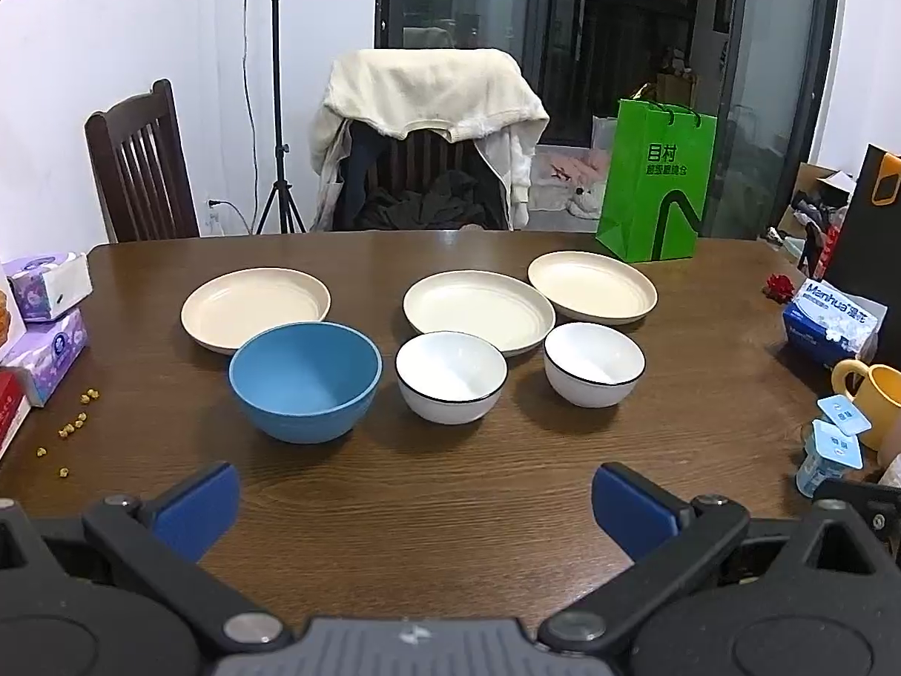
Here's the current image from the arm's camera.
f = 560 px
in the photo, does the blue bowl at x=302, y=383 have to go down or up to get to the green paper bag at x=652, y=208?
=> Up
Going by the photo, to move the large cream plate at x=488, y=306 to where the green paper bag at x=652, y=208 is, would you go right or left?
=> Right
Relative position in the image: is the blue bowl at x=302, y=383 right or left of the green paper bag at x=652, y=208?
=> Left
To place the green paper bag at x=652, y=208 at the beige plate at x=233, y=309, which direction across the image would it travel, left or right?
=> Left
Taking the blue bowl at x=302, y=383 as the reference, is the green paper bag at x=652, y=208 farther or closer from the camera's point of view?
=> Farther
